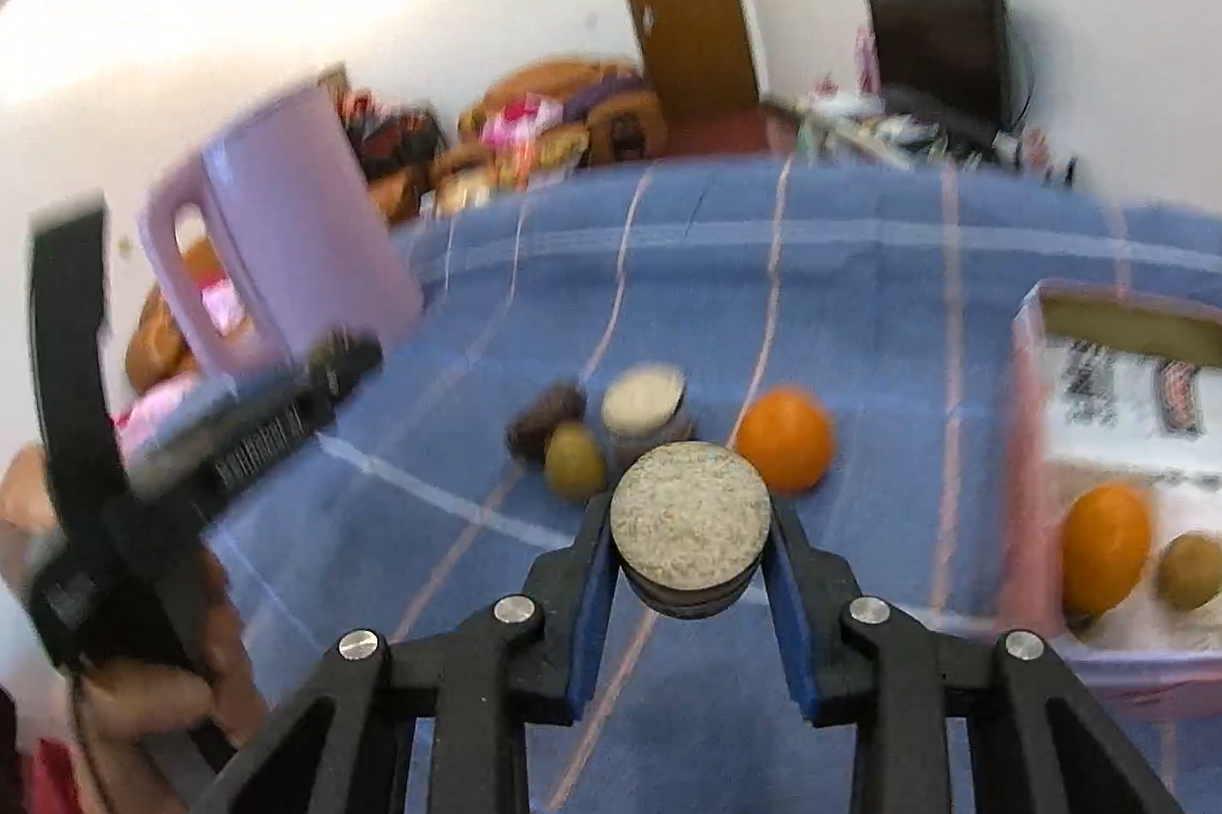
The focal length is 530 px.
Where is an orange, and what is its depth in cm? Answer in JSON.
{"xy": [784, 439], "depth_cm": 17.8}
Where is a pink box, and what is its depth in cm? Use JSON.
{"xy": [1033, 469], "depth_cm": 12.5}
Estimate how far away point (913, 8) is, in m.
1.28
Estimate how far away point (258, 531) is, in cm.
22.1
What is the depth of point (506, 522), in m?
0.20
